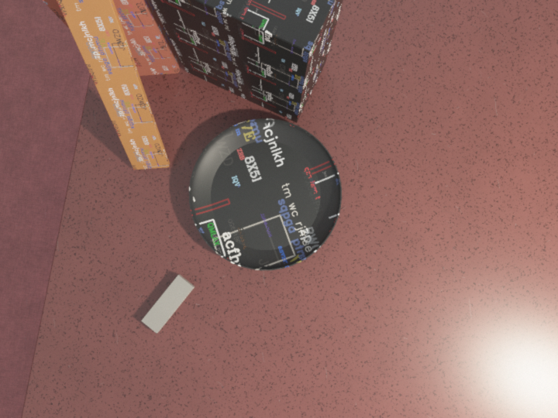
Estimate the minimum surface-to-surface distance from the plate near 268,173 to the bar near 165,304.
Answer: Approx. 4.7cm.
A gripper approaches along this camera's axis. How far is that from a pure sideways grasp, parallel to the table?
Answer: Approx. 85°.
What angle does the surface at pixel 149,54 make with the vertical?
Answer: Approx. 0°.
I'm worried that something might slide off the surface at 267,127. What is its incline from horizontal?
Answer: Approx. 36°.
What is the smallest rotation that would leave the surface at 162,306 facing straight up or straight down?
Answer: Approx. 0°.
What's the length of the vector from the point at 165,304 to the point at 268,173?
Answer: Approx. 18.6cm.
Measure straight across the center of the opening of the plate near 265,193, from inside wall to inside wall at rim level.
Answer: Approx. 16.7cm.
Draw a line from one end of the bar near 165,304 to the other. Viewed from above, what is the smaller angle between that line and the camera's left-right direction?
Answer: Approx. 52°.
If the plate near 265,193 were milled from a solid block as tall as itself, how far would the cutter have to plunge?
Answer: Approx. 1.5cm.
